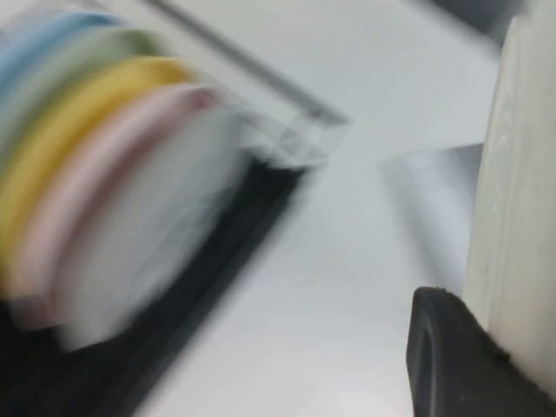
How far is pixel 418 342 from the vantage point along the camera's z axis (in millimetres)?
110

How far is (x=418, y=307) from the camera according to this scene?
111mm

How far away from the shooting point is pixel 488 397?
6.9cm

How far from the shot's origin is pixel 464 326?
0.304 feet

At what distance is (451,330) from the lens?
0.091m

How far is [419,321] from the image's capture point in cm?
11.0

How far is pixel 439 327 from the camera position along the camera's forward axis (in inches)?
3.65
